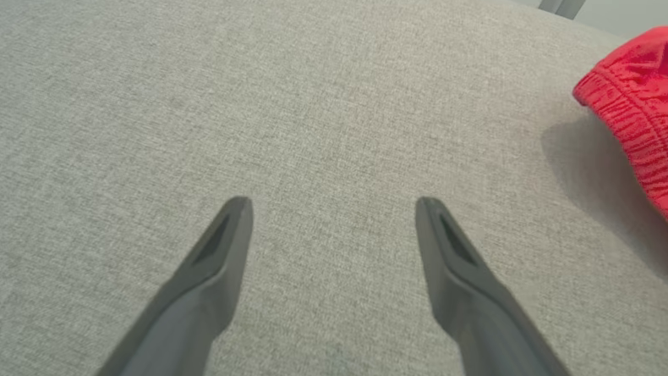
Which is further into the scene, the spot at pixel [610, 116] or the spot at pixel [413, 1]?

the spot at pixel [413, 1]

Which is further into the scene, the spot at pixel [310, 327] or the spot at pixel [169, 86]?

the spot at pixel [169, 86]

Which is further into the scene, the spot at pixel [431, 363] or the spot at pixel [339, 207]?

the spot at pixel [339, 207]

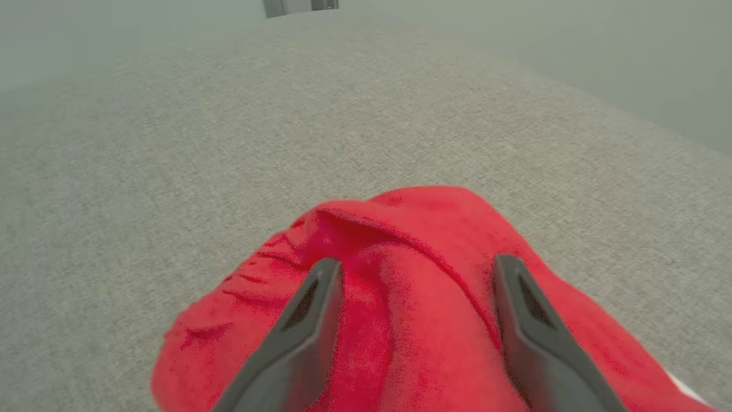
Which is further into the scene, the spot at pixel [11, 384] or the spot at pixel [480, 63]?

the spot at pixel [480, 63]

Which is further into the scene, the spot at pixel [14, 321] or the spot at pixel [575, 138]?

the spot at pixel [575, 138]

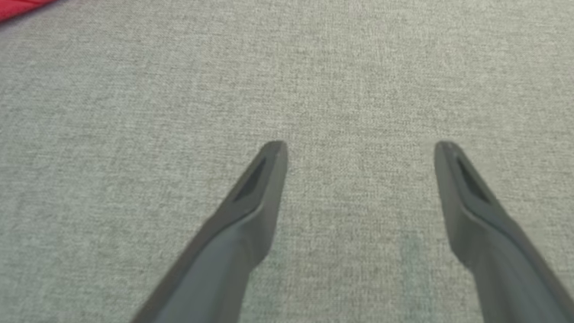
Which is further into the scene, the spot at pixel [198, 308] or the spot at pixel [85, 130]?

the spot at pixel [85, 130]

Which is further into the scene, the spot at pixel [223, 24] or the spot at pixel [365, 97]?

the spot at pixel [223, 24]

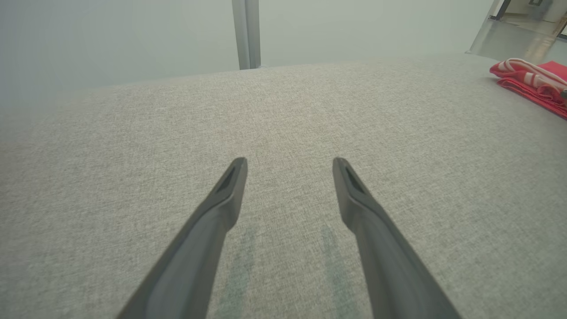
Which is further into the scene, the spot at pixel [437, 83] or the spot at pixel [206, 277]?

the spot at pixel [437, 83]

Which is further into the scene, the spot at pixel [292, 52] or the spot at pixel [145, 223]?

the spot at pixel [292, 52]

